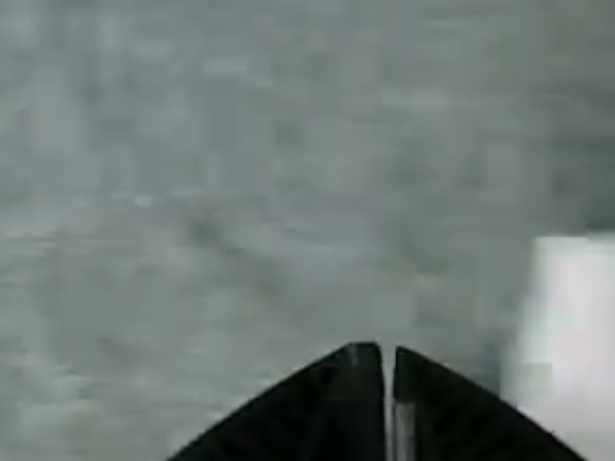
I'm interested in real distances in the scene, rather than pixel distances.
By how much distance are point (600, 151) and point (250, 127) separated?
0.059m

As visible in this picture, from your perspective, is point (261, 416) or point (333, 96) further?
point (333, 96)

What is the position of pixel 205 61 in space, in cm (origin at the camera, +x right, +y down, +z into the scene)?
(-1.7, -2.8, 16.6)

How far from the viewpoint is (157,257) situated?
17.7 centimetres

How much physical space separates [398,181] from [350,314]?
26 mm

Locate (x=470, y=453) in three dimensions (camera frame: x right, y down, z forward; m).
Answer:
(0.017, 0.024, 0.105)

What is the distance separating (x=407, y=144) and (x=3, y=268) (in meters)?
0.073

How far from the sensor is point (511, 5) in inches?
6.16

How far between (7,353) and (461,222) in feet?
0.277

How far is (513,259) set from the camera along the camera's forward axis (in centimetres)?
16.8

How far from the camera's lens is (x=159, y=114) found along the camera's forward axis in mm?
169

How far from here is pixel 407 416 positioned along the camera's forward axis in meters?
0.116

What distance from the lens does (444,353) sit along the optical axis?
17.8 cm

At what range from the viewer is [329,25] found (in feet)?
0.535

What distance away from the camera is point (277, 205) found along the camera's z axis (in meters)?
0.173

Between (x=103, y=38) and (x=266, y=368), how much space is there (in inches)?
2.53

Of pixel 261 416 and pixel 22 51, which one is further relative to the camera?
pixel 22 51

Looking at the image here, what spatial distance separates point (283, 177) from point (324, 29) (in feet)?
0.086

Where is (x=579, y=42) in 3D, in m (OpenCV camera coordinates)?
(0.044, -0.030, 0.156)

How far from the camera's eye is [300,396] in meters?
0.119

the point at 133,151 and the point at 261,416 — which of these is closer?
the point at 261,416
